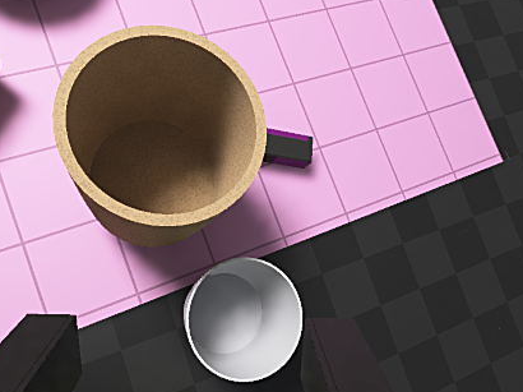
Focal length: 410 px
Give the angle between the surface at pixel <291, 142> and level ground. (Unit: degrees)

about 0°

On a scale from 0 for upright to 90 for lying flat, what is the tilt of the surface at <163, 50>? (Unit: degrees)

about 0°

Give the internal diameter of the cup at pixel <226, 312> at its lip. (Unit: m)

about 0.053 m

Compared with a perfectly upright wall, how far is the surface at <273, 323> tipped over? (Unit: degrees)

about 6°

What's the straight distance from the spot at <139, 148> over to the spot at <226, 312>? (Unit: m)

about 0.105 m

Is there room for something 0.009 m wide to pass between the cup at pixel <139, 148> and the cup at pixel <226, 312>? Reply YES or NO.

YES

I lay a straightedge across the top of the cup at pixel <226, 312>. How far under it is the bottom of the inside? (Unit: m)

about 0.045 m

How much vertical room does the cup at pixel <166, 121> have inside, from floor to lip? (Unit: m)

about 0.081 m

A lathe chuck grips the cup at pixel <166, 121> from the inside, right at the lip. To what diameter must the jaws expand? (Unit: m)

about 0.071 m

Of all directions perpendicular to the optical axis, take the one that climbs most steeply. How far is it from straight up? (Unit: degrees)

about 68°

